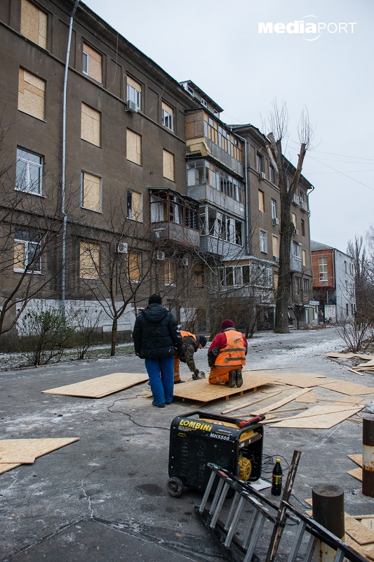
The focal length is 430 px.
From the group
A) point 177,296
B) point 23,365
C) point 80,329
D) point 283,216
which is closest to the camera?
point 23,365

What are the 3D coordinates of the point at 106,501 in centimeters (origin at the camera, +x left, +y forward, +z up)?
(68, 362, -184)

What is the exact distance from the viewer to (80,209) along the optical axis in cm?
2148

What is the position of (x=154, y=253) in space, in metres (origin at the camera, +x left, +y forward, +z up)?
(1.34, 17.95, 1.12)

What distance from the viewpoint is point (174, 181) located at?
29484 millimetres

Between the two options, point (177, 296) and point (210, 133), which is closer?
point (177, 296)

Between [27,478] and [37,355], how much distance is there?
9.00 meters

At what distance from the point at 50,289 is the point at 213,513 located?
1801 centimetres

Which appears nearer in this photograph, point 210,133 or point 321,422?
point 321,422

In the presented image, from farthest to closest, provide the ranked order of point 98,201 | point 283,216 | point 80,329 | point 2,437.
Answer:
point 283,216
point 98,201
point 80,329
point 2,437

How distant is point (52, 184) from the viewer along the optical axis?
1981 centimetres

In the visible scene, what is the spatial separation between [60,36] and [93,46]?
2336mm

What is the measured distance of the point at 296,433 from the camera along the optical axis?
5.68 meters

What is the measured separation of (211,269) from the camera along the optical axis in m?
22.2

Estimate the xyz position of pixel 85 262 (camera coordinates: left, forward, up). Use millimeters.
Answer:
(4931, 21094, 908)

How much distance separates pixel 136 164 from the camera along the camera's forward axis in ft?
85.7

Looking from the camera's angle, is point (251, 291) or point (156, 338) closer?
point (156, 338)

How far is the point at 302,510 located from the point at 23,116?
66.2ft

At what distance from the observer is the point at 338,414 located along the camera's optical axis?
6.51m

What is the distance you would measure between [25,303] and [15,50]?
13505 mm

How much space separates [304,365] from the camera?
41.0 ft

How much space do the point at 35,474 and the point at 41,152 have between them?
18.4 metres

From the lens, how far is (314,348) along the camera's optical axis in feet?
59.9
